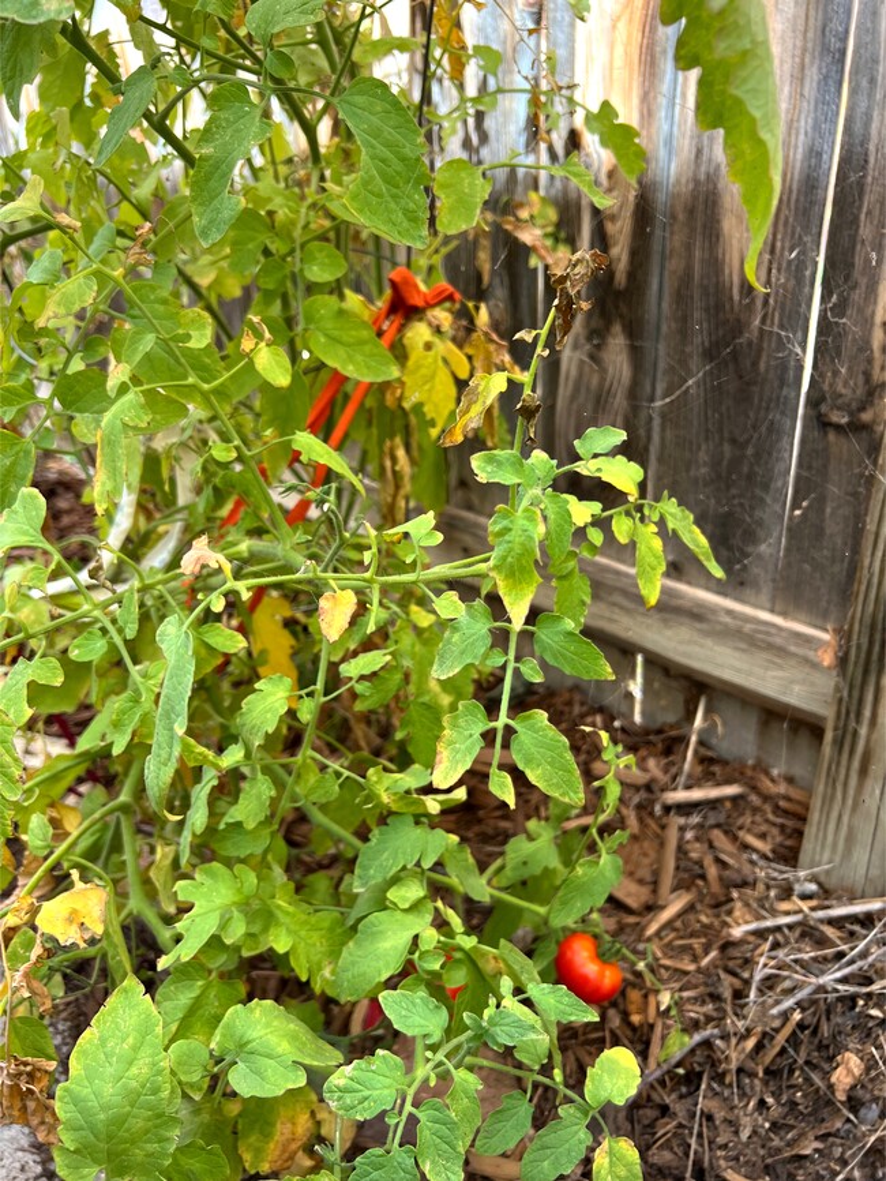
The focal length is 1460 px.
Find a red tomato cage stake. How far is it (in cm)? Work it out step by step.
Pixel: (333, 386)
Edges: (248, 610), (417, 280)
Size in the image = sqrt((417 - 248)^2 + (610 - 280)^2) = 371 px
Real size ≈ 32.0 cm
Depth = focal length * real size / size in the image = 1460 * 32.0 / 371 = 125.9 cm
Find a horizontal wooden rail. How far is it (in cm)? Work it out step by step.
Pixel: (691, 632)
Edges: (440, 522), (830, 689)
Size in the image = sqrt((830 - 440)^2 + (689 - 522)^2) = 424 px
Real size ≈ 40.8 cm
Depth = focal length * real size / size in the image = 1460 * 40.8 / 424 = 140.5 cm
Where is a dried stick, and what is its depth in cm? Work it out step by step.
Pixel: (676, 1060)
Edges: (629, 1099), (719, 1028)
Size in the image = sqrt((719 - 629)^2 + (1099 - 1028)^2) = 115 px
Real size ≈ 9.4 cm
Depth = focal length * real size / size in the image = 1460 * 9.4 / 115 = 119.3 cm
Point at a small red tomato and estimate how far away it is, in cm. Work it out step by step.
Pixel: (586, 970)
Edges: (563, 940), (609, 1000)
Size in the image = sqrt((609 - 563)^2 + (1000 - 940)^2) = 76 px
Real size ≈ 6.1 cm
Depth = focal length * real size / size in the image = 1460 * 6.1 / 76 = 117.2 cm
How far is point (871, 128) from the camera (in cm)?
115.9
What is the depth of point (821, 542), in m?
1.309
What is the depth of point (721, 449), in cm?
135.5
